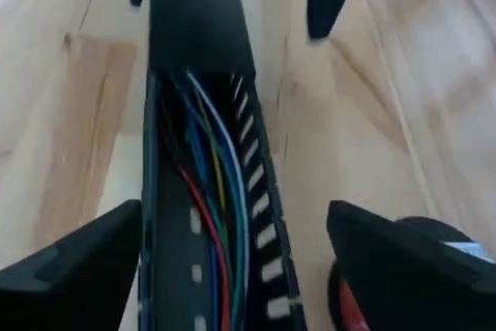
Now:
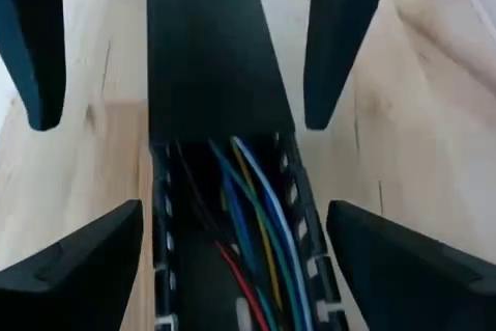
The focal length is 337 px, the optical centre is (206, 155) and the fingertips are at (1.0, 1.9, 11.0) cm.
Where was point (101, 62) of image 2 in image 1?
[84, 4]
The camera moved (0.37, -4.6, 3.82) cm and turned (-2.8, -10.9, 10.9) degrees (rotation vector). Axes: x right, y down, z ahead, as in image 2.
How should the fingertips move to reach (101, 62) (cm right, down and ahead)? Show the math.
Same point in image 1: (84, 4)
Lens distortion: small
With the camera's turn undone = (84, 4) rotated by (2.8, 10.9, -10.9) degrees = (124, 12)
Shift in y = 12 - 62 = -50 px
Pixels from centre = 12 - 155 = -143 px
Depth = (focal length × move down - pixels from centre × move ahead) / shift = (337 × (-4.6) - (-143) × 3.82) / (-50) = (-1550.2 - (-546.26)) / (-50) = -1003.94 / (-50) = 20.1 cm
Right of the camera = (x - centre x) × depth / focal length = (101 - 206) × 20.1 / 337 = -6.3 cm
Down from the camera = (y - centre y) × depth / focal length = (62 - 155) × 20.1 / 337 = -5.5 cm
Offset = (right, down, depth) - fingertips = (-6.3, -5.5, 20.1) - (1.0, 1.9, 11.0) = (-7.3, -7.4, 9.1) cm
If I closed now, would that point be between the fingertips? no
